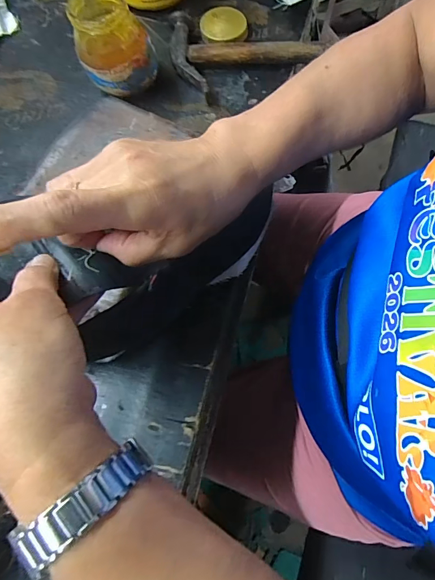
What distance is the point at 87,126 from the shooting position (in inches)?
15.62

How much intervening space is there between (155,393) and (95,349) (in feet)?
0.192

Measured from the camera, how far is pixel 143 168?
8.42 inches

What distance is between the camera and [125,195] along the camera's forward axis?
0.205 meters

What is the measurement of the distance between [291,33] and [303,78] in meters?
0.214

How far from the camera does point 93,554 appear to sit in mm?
174

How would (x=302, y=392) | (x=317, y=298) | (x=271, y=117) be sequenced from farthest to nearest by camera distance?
(x=302, y=392) → (x=317, y=298) → (x=271, y=117)

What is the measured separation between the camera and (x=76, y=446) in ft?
0.609

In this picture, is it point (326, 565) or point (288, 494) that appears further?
point (326, 565)

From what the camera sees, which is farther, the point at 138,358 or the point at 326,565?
the point at 326,565

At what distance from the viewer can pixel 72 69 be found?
446mm

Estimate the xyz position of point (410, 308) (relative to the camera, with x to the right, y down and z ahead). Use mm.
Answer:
(112, 9, 204)

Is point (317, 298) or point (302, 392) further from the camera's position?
point (302, 392)

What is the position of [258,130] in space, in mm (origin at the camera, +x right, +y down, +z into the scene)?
(30, -111, 251)

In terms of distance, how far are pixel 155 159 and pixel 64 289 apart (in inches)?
3.83

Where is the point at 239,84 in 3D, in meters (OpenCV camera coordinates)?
(0.029, -0.234, 0.409)

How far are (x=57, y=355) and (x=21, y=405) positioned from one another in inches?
0.91

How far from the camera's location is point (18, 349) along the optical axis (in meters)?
0.190

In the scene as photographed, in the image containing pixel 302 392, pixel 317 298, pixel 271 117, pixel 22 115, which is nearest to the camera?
pixel 271 117

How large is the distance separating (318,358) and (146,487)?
6.96 inches

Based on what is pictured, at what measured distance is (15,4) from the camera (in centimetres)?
48.5

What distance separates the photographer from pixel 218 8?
0.426 meters

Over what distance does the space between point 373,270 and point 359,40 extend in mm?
178
